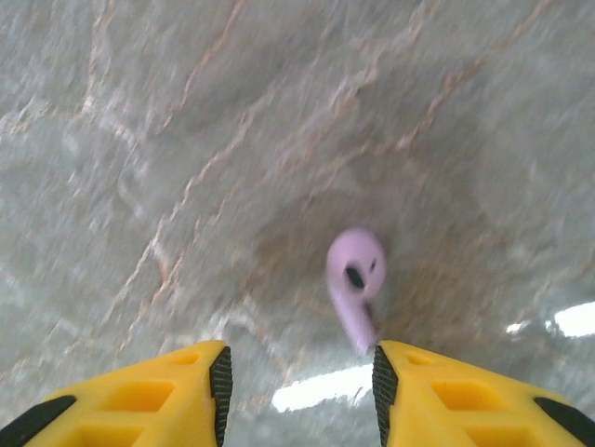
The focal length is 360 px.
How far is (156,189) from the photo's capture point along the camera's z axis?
10.3cm

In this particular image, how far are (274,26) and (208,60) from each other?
0.02m

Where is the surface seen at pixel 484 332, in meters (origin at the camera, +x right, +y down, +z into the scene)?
(0.045, 0.027, 0.088)

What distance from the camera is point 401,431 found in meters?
0.07

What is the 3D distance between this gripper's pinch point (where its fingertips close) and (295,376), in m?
0.02

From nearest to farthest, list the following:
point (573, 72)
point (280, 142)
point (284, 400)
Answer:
point (573, 72)
point (280, 142)
point (284, 400)

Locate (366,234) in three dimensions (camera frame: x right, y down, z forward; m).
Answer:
(0.016, 0.003, 0.089)

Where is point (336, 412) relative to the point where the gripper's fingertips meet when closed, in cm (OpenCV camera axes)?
(1.0, 2.1, 1.3)

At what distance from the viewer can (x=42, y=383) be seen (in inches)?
5.63

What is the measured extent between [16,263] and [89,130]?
0.06 m

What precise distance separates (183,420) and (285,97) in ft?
0.23

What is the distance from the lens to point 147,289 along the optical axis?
0.11 metres

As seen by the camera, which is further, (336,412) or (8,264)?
(8,264)

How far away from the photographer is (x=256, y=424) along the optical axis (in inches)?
4.60

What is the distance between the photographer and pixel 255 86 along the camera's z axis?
88 mm

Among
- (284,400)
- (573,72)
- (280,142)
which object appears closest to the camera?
(573,72)

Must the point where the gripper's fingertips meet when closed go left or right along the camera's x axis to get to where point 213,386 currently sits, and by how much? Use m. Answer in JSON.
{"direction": "left", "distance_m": 0.019}

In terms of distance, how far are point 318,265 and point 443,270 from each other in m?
0.03

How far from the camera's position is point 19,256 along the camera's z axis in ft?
0.42

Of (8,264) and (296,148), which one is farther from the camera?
(8,264)

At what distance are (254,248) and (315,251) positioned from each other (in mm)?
17

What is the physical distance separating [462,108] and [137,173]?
0.283 feet

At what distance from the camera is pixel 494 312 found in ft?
0.28

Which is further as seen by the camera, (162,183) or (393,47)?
(162,183)

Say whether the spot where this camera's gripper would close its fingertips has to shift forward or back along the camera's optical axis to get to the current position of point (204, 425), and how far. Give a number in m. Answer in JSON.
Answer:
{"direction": "back", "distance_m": 0.023}

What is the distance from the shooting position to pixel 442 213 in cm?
8.3

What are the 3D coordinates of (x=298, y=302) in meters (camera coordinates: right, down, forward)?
(-0.001, 0.022, 0.100)
